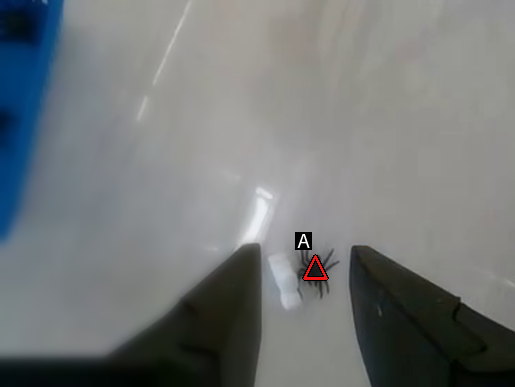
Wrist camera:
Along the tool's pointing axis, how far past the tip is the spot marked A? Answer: around 15.5 cm
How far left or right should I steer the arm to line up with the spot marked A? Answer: right by 2.0 cm
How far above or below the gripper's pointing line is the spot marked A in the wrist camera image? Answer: down by 9.1 cm
